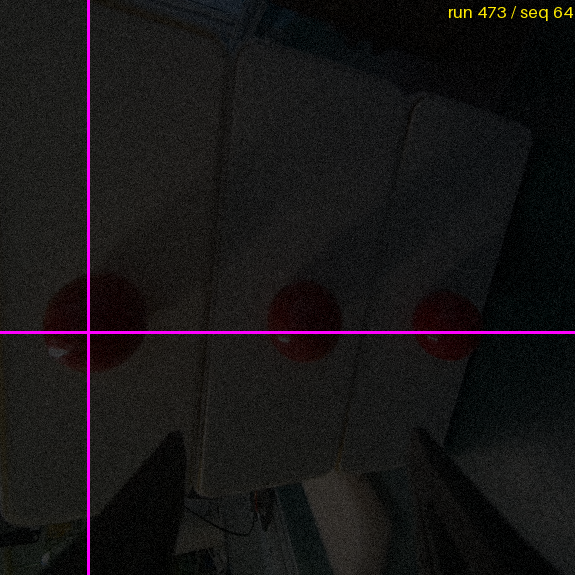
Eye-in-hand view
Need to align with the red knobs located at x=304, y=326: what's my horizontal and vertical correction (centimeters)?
0.5 cm right, then 1.5 cm up.
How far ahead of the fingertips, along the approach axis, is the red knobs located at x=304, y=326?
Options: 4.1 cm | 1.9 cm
4.1 cm
